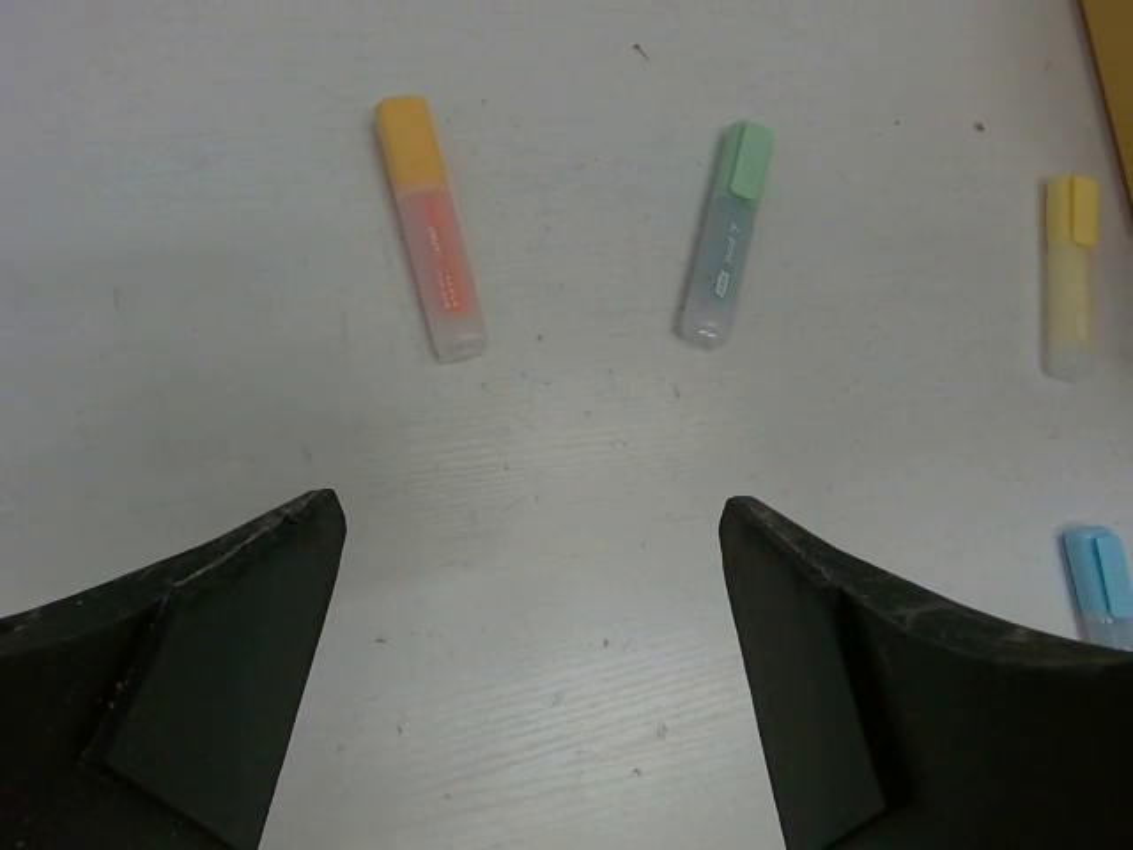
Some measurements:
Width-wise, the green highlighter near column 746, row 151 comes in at 2.4 cm.
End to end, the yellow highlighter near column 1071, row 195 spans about 11.5 cm.
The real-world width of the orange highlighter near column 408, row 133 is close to 2.4 cm.
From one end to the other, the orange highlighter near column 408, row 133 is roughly 11.7 cm.
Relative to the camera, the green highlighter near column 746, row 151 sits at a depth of 33.6 cm.
